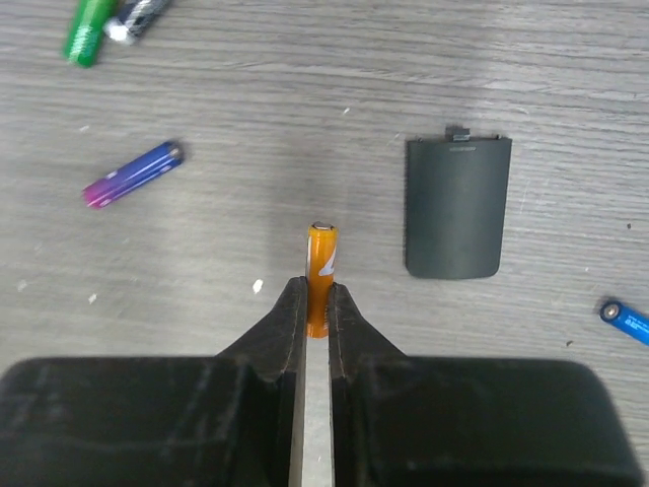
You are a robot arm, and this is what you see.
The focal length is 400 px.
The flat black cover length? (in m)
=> 0.061 m
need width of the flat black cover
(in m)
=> 0.039 m
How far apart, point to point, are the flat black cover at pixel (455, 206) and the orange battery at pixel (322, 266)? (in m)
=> 0.059 m
